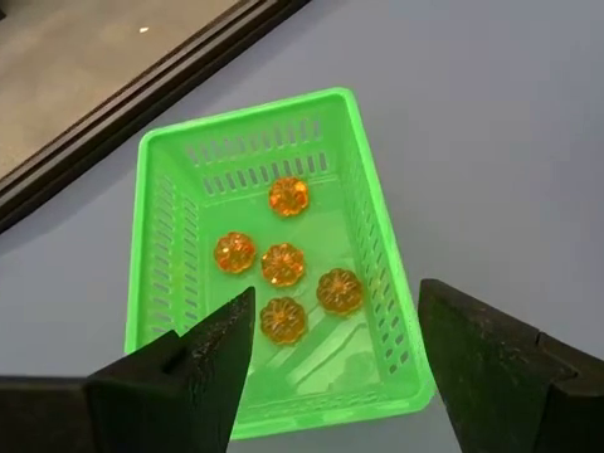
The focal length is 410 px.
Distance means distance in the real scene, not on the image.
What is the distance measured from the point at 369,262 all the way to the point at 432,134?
0.110m

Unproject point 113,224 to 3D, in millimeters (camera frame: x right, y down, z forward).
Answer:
(-125, -1, 266)

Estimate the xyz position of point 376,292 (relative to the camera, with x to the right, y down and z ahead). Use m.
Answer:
(0.035, 0.031, 0.191)

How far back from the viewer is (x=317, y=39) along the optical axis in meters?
0.323

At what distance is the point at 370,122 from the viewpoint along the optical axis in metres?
0.274

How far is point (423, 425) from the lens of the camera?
0.184 metres

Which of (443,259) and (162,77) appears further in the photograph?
(162,77)

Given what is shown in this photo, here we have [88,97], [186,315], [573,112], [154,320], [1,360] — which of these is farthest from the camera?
[88,97]

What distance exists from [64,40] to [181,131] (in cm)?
192.9

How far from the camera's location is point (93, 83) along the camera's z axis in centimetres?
155.3

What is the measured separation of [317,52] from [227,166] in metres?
0.140

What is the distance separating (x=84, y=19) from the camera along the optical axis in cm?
176.9

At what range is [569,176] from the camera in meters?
0.233

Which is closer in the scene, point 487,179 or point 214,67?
point 487,179

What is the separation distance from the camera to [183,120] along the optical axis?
0.991 ft

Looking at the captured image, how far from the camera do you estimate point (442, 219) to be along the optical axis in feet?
0.761

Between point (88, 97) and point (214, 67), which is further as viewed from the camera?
point (88, 97)

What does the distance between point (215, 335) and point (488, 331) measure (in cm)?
5.0

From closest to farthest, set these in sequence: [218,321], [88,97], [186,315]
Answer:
1. [218,321]
2. [186,315]
3. [88,97]

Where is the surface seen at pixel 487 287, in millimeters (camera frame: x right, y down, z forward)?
(95, 31, 210)

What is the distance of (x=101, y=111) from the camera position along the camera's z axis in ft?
0.971

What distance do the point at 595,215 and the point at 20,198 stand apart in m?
0.357

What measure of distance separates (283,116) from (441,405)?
160 millimetres
